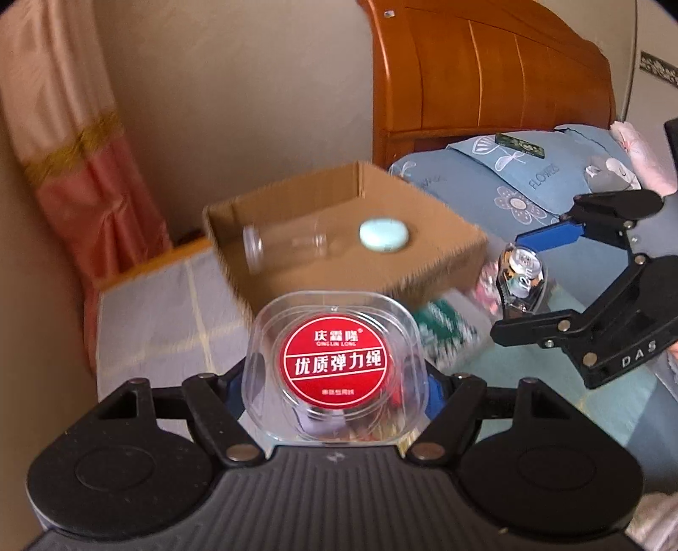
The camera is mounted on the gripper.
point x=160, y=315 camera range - 34 cm.
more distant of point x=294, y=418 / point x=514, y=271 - Point x=514, y=271.
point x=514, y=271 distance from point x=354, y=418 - 15 cm.
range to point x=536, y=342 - 14 cm.
